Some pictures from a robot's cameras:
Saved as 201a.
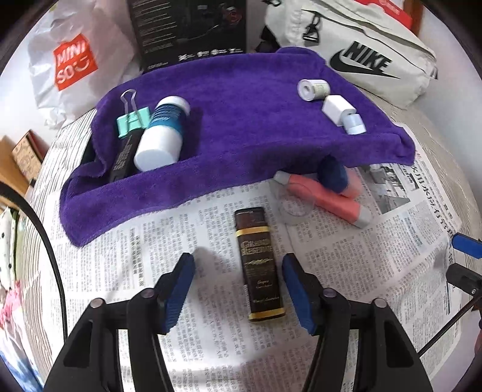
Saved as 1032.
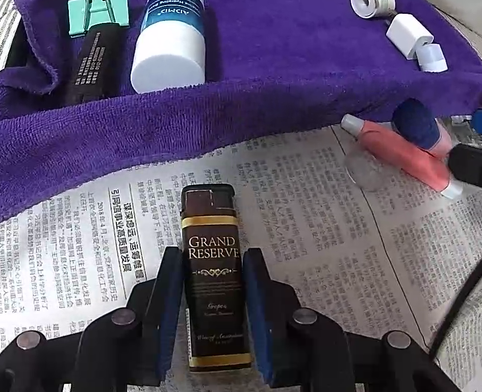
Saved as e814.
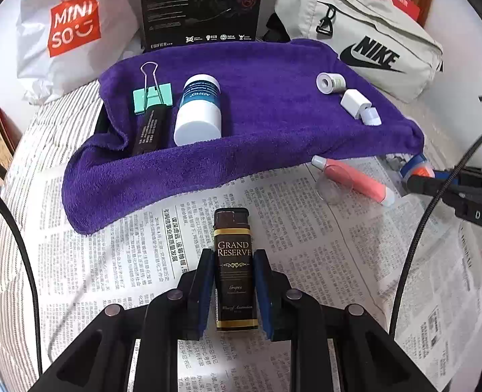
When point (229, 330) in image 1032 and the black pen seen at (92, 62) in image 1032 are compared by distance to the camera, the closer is point (229, 330) in image 1032.
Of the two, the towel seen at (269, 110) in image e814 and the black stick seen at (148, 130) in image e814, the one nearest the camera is the black stick.
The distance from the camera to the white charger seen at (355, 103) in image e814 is 7.9 in.
